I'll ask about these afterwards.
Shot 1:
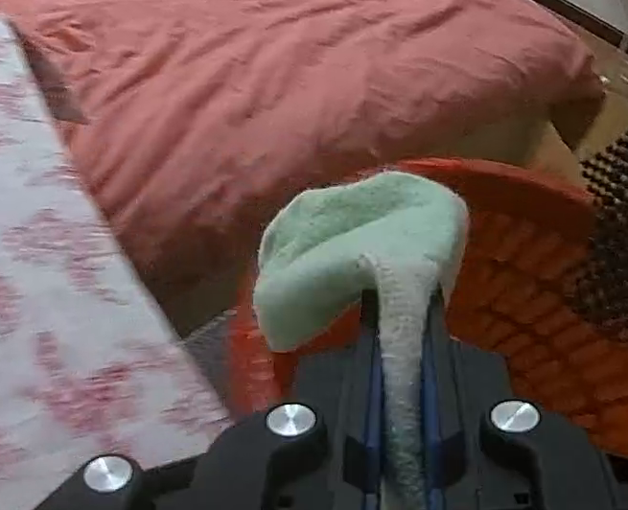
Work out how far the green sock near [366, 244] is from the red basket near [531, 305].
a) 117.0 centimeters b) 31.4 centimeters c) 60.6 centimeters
b)

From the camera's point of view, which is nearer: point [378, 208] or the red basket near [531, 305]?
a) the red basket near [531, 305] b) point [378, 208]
b)

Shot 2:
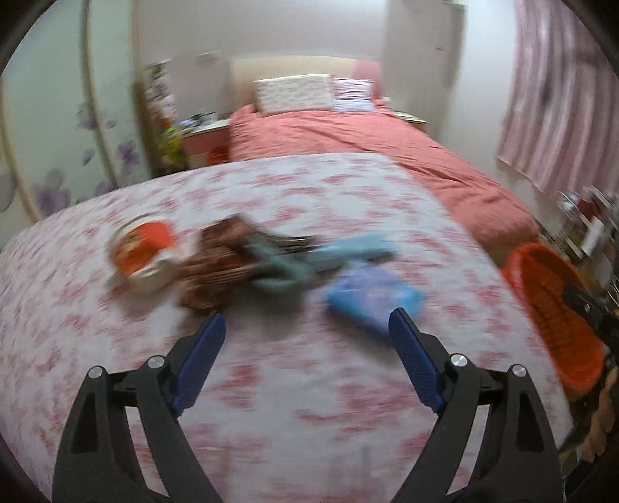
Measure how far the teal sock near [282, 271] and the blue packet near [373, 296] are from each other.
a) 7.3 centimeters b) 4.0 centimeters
a)

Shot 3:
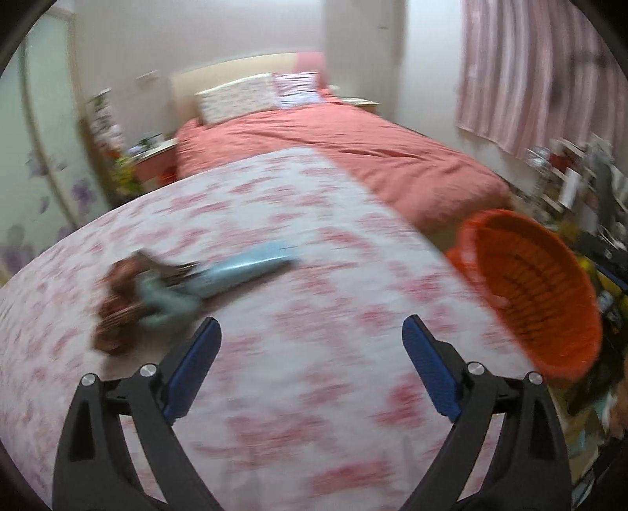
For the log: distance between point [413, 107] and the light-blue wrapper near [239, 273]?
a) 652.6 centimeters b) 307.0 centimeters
b)

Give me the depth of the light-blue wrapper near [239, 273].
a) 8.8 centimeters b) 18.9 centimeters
b)

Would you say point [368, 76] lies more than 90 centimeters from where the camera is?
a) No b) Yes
b)

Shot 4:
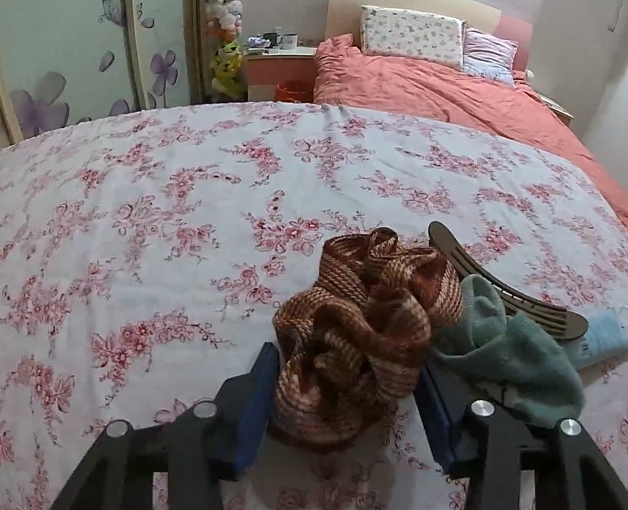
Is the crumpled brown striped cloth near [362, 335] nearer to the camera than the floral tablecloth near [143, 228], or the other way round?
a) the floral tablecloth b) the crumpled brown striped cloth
b)

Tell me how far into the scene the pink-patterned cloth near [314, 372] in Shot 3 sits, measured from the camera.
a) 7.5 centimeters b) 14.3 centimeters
b)

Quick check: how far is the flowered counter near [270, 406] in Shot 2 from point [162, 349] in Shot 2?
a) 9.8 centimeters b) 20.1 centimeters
a)

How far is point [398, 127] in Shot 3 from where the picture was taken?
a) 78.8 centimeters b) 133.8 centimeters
b)

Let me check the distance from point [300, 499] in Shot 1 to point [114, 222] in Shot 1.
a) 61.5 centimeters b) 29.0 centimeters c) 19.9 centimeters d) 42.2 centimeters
a)

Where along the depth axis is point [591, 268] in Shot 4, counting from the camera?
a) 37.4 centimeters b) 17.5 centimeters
b)

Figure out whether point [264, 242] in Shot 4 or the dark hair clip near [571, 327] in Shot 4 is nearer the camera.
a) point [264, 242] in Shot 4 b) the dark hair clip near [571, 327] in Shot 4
b)

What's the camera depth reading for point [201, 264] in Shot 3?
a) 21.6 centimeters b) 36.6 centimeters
a)

